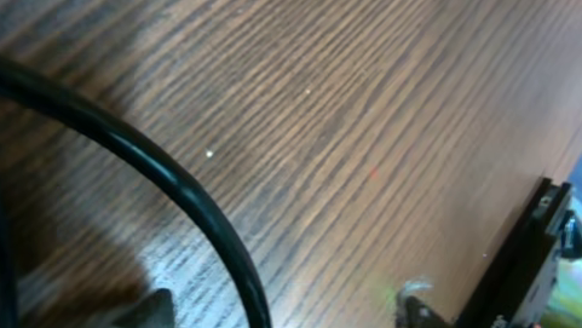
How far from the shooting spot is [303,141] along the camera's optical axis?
12.2 cm

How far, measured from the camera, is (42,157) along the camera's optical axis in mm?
75

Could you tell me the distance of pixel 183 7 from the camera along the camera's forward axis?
0.086 metres

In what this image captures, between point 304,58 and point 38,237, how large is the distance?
7.9cm

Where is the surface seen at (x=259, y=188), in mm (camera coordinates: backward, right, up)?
(-115, -9, -7)

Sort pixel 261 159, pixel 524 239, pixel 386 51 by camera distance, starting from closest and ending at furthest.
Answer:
pixel 261 159 → pixel 386 51 → pixel 524 239

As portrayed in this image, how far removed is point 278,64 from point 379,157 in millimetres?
63

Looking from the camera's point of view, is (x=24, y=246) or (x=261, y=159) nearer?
(x=24, y=246)

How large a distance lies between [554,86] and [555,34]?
41mm

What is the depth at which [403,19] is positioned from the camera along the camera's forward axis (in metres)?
0.140

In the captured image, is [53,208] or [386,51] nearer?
[53,208]

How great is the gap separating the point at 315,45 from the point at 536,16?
17.4 centimetres

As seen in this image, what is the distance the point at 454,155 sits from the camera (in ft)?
0.643

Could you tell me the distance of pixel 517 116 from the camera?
0.240m

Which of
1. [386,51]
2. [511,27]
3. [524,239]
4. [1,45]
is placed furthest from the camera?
[524,239]

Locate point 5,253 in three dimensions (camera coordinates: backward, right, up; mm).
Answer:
(-74, -55, -17)

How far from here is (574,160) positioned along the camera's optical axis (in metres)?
0.373

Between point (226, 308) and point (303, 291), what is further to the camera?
point (303, 291)

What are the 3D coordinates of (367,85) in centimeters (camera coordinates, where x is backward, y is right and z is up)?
(-13.5, 2.6, 2.7)

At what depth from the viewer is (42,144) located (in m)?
0.075

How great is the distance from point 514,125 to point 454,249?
8.7cm

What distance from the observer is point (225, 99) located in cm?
10.0

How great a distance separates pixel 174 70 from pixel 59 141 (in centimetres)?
2.8
